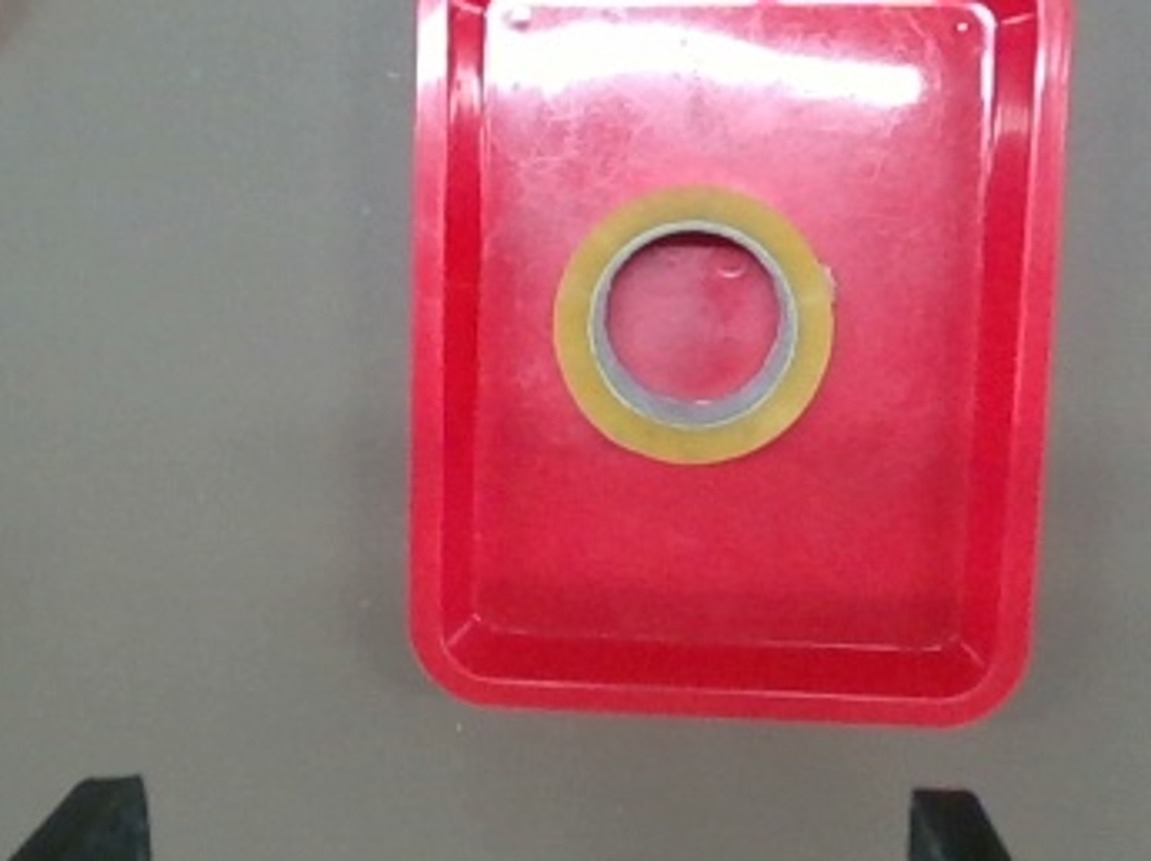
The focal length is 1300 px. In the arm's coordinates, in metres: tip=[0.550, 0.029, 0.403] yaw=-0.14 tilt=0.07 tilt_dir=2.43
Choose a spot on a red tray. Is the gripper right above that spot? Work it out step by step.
Red tray: pixel (859, 78)
Where the gripper would land: (645, 419)
Gap right in the picture ~ 0.092 m
Gap up in the picture ~ 0.142 m
Picture right, in the arm's axes = (cos(yaw), sin(yaw)) = (cos(-0.14), sin(-0.14)) = (0.990, -0.140)
Picture up, in the arm's axes = (-sin(yaw), cos(yaw)) = (0.140, 0.990)
Move = gap right * picture right + gap up * picture up = 0.092 * (0.990, -0.140) + 0.142 * (0.140, 0.990) = (0.111, 0.128) m
New position = tip + move = (0.550, 0.029) + (0.111, 0.128) = (0.661, 0.157) m
Length of the move = sqrt(0.111**2 + 0.128**2) = 0.169 m
Lined up (within 0.02 m)? 0.169 >= 0.02, so no
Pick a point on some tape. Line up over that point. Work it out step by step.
Tape: pixel (652, 425)
Where the gripper would land: (645, 419)
Gap right in the picture ~ 0.004 m
Gap up in the picture ~ -0.004 m
Picture right, in the arm's axes = (cos(yaw), sin(yaw)) = (cos(-0.14), sin(-0.14)) = (0.990, -0.140)
Picture up, in the arm's axes = (-sin(yaw), cos(yaw)) = (0.140, 0.990)
Move = gap right * picture right + gap up * picture up = 0.004 * (0.990, -0.140) + (-0.004) * (0.140, 0.990) = (0.003, -0.005) m
New position = tip + move = (0.550, 0.029) + (0.003, -0.005) = (0.553, 0.024) m
Length of the move = sqrt(0.003**2 + (-0.005)**2) = 0.006 m
Lined up to begin with (within 0.02 m)? 0.006 < 0.02, so yes
